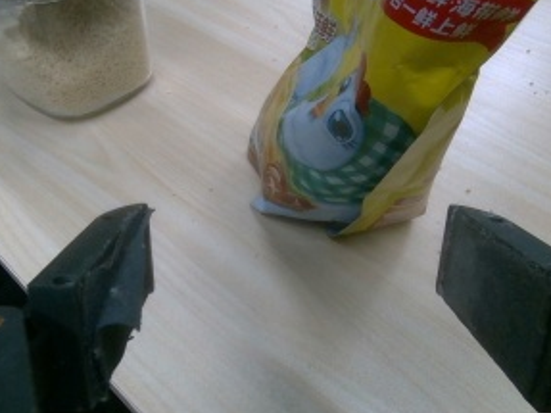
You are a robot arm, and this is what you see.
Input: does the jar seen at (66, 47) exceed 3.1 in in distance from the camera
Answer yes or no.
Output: Yes.
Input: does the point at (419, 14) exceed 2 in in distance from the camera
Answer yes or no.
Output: Yes.
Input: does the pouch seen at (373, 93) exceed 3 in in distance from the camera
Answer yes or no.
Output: Yes.
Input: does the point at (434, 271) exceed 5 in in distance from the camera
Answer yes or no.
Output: Yes.
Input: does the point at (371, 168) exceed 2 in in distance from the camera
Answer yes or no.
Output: Yes.
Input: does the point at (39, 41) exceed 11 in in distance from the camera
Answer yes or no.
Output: No.
